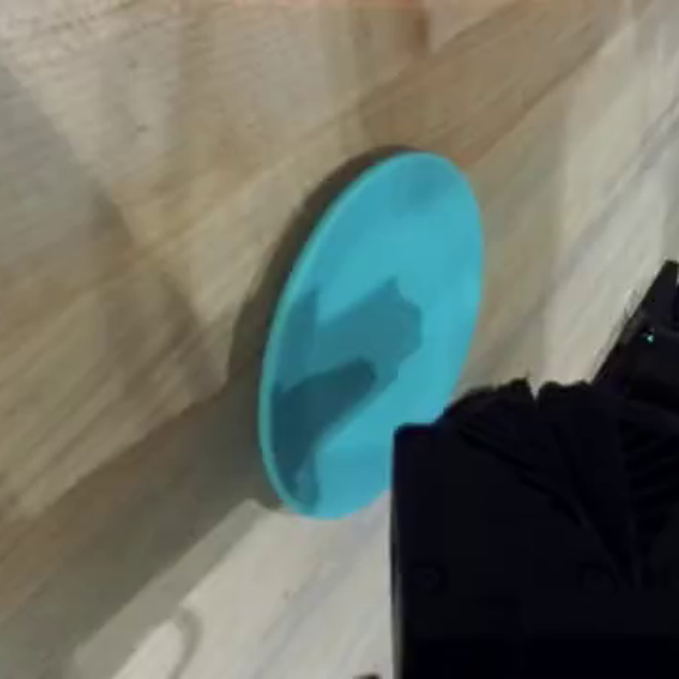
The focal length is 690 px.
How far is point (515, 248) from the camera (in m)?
0.29
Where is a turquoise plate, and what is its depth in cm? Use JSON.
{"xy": [372, 329], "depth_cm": 20.6}
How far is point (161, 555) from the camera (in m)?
0.17
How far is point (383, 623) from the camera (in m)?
0.30
